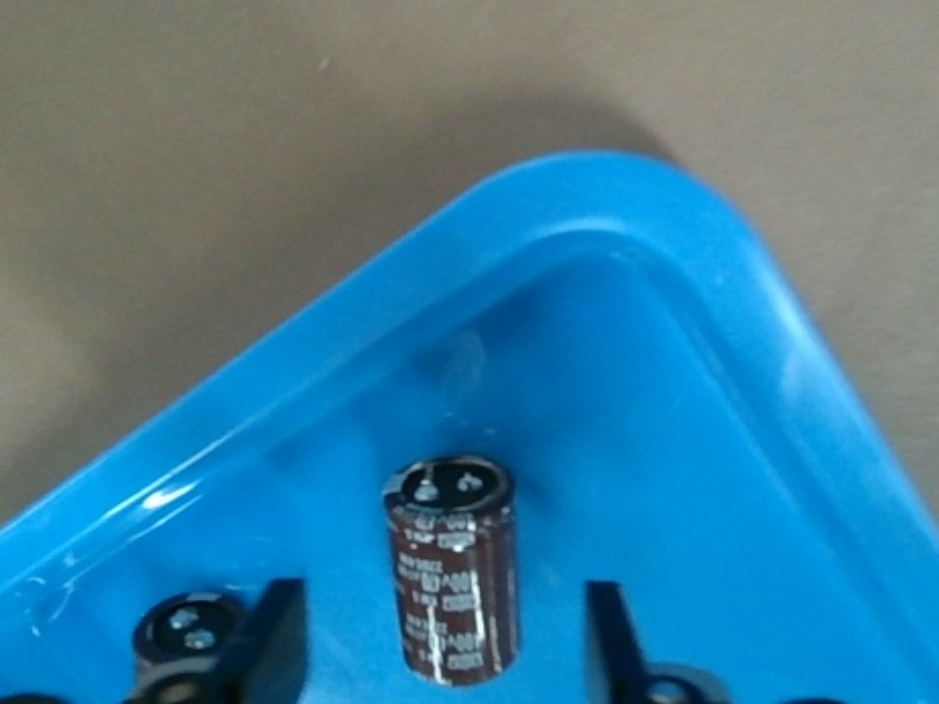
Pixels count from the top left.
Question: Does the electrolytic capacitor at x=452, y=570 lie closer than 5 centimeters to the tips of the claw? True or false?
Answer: true

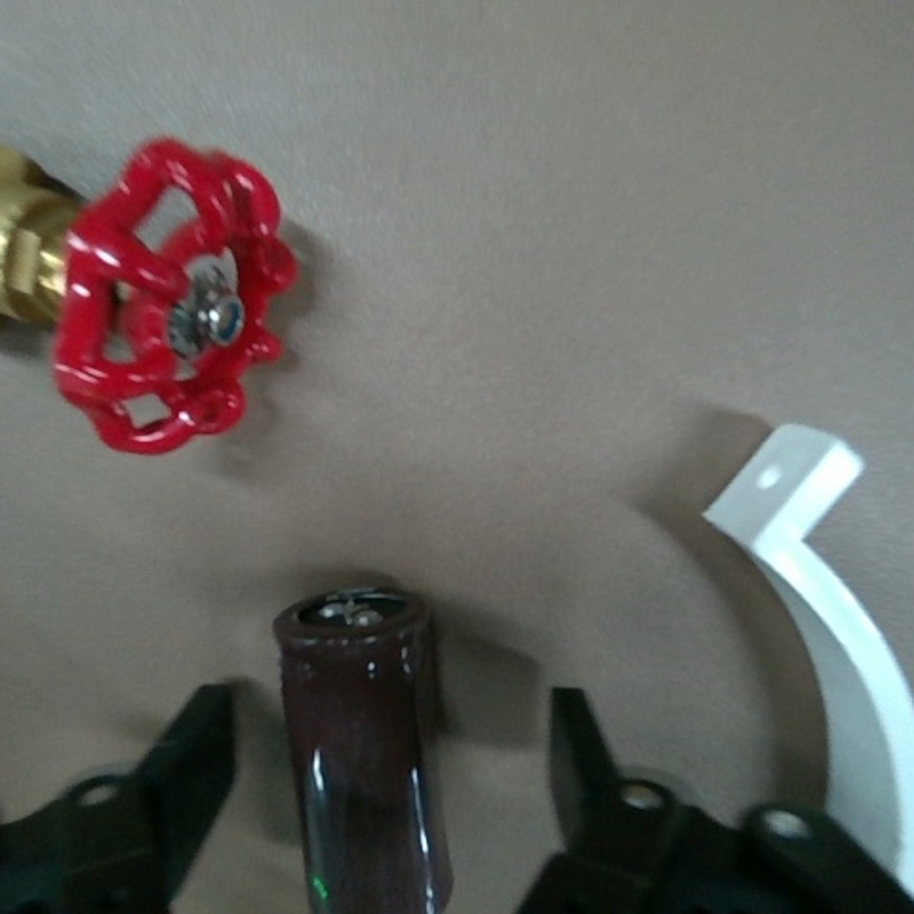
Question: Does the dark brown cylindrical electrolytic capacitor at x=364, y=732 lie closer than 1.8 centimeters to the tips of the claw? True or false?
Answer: false

